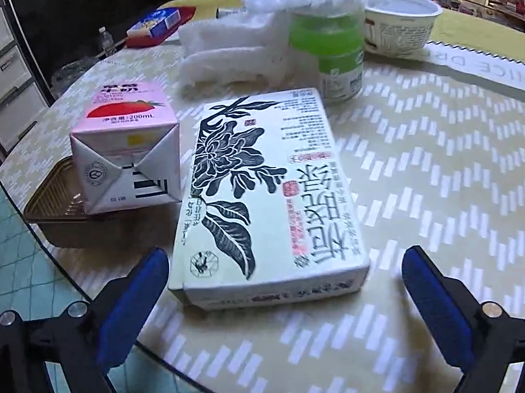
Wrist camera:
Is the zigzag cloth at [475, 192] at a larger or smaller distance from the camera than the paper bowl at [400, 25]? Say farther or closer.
Closer
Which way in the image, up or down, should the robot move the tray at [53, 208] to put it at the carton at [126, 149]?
Up
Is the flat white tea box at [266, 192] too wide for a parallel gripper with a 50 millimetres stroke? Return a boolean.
True
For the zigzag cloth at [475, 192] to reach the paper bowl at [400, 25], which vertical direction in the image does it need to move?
Up
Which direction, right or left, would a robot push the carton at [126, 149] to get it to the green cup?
Right
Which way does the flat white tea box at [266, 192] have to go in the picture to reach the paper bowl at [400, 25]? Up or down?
Up
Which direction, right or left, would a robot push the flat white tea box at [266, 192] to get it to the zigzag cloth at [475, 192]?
Right
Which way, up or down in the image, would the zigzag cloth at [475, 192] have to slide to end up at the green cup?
Up
